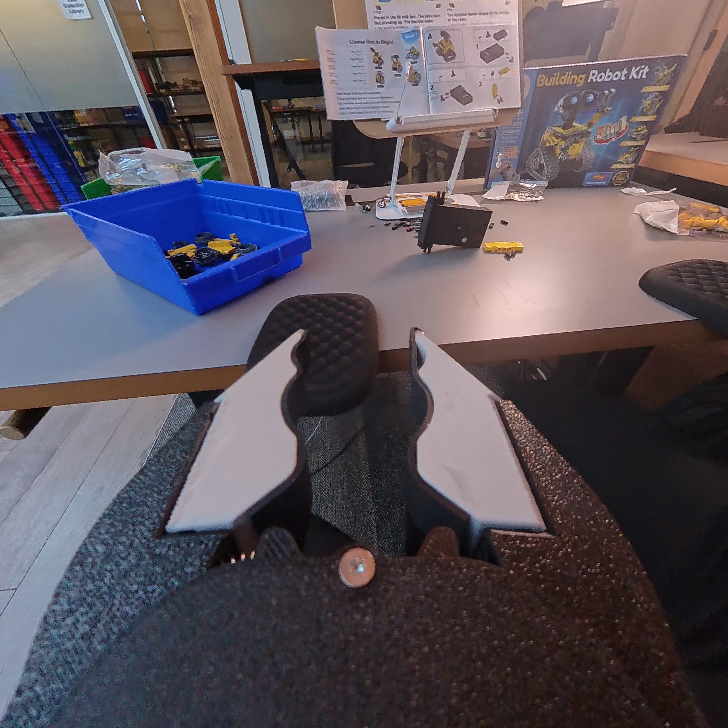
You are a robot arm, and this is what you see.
Which has the larger depth value, the point at column 651, row 83 or the point at column 442, row 370?
A: the point at column 651, row 83
B: the point at column 442, row 370
A
Which has the lower depth value, the point at column 199, row 427 or the point at column 185, row 93?
A: the point at column 199, row 427
B: the point at column 185, row 93
A
Range to the point at column 287, row 266?
A: 40 inches
B: 19 inches
C: 9 inches
B
Straight-line distance, the point at column 199, row 427 to the point at column 287, row 266?
A: 17 inches
B: 36 inches
C: 76 inches
A
